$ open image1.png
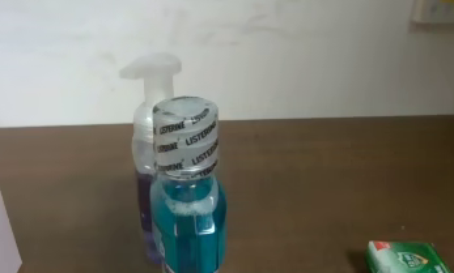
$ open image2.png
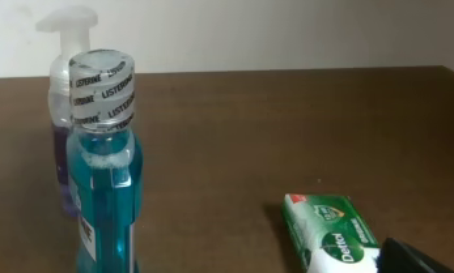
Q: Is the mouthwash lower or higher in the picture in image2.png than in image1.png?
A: higher
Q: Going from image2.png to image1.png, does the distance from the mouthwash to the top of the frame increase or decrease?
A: increase
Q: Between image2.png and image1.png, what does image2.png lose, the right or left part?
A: left
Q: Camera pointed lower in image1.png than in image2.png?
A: no
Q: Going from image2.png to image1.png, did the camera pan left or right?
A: left
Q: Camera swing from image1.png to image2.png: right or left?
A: right
